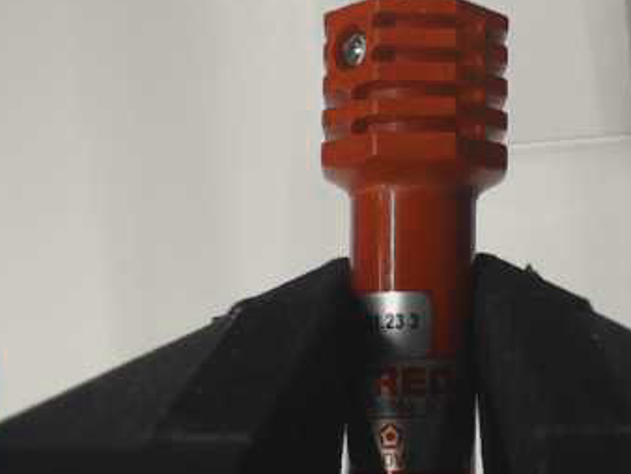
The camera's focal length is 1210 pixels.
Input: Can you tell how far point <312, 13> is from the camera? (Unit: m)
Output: 0.27 meters
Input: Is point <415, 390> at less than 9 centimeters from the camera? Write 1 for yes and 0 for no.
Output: 0
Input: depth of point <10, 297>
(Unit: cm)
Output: 28 centimeters
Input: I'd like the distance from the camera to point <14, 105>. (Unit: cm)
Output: 28 centimeters
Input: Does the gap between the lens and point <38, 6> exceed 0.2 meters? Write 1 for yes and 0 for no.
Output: 1
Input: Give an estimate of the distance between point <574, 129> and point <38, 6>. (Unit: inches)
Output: 5 inches
